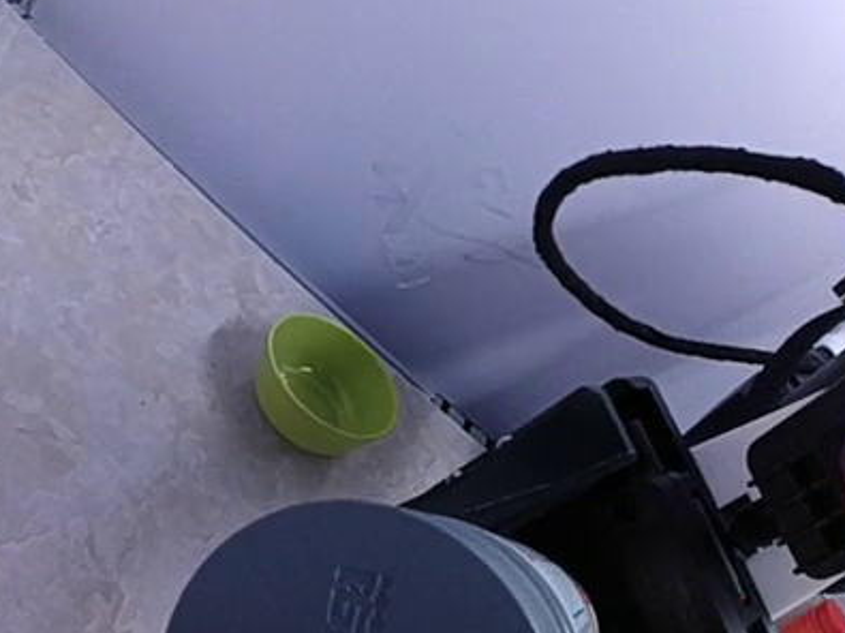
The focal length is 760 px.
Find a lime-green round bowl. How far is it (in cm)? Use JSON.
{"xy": [324, 390], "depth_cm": 57.3}
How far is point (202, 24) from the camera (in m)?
0.663
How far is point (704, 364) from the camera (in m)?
0.739
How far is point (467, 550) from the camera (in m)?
0.081
